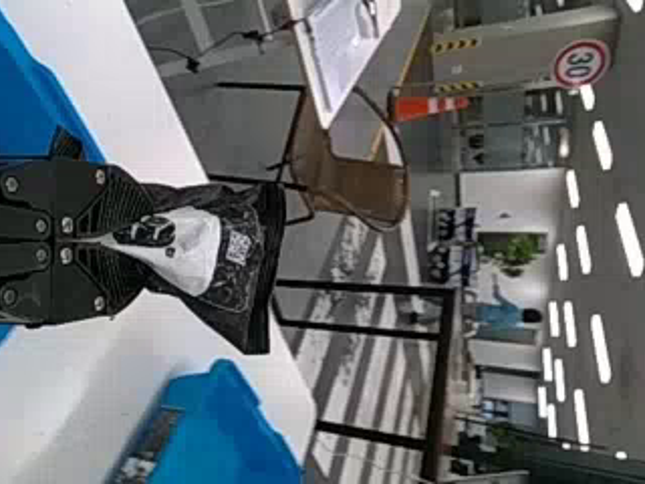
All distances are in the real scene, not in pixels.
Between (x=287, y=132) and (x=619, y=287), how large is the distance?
5805mm

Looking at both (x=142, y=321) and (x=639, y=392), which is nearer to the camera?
(x=142, y=321)

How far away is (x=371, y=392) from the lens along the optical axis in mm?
4239

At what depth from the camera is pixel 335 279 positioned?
10.907ft

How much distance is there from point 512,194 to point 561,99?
227.6cm

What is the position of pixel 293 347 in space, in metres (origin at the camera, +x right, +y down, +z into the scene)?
(-0.181, 0.636, 2.615)

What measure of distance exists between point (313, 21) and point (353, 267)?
9.240 ft

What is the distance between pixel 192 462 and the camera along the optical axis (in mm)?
536

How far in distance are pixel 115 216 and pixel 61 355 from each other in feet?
0.934

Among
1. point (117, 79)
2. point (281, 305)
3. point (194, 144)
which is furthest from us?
point (281, 305)

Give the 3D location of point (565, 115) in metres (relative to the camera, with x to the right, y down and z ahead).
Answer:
(4.986, -2.606, 9.317)

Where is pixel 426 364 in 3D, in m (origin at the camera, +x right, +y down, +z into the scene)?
(1.612, 1.920, 6.983)

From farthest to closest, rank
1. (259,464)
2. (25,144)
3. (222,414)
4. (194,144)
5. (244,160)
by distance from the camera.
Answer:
(244,160), (194,144), (259,464), (222,414), (25,144)

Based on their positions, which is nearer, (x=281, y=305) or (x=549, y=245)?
(x=281, y=305)

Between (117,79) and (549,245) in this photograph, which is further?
(549,245)

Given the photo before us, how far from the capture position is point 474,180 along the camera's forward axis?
942.8 cm

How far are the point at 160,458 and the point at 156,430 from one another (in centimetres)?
4.8

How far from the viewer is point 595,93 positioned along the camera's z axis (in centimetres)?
780.4

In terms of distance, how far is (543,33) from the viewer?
697.4cm

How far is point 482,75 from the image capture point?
752.2cm

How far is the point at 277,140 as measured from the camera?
94.16 inches

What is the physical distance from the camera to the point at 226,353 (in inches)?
24.16

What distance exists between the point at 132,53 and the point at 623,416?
731.1 centimetres
